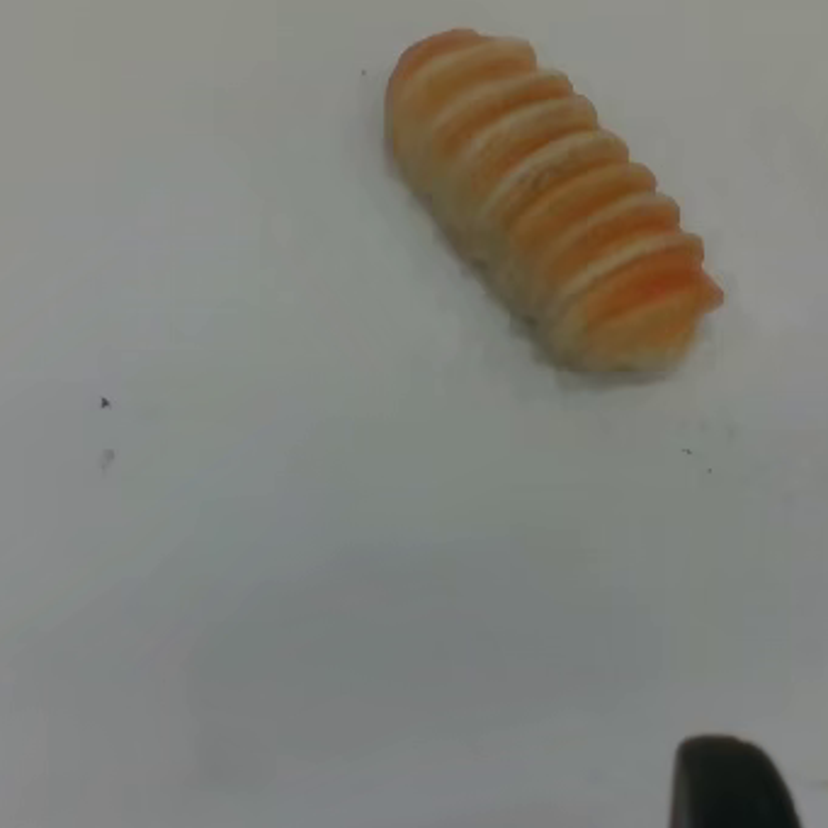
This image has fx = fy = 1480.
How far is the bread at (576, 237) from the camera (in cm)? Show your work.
Real span ≈ 13.7 cm
Endpoints: (409, 49), (682, 355)
Apparent span = √((682 − 409)² + (355 − 49)²) = 410 px
Distance = focal length × real span ÷ apparent span = 1480 × 13.7 ÷ 410 = 49.5 cm
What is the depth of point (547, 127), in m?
0.474
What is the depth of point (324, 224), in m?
0.526
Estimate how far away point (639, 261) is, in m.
0.454
